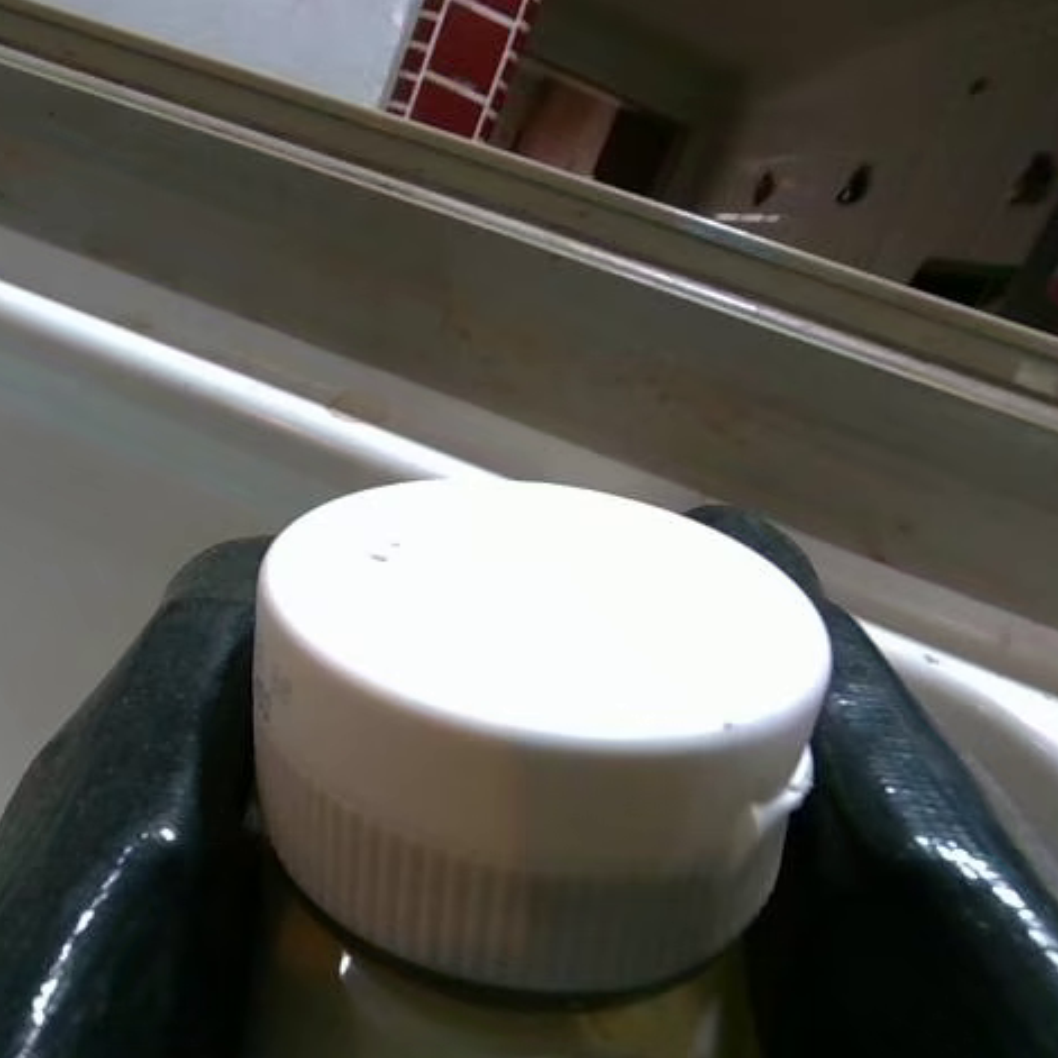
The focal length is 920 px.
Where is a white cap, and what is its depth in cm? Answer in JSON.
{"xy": [537, 695], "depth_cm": 5.5}
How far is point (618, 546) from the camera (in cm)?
7.1
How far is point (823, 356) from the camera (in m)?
0.156
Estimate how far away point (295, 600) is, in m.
0.060
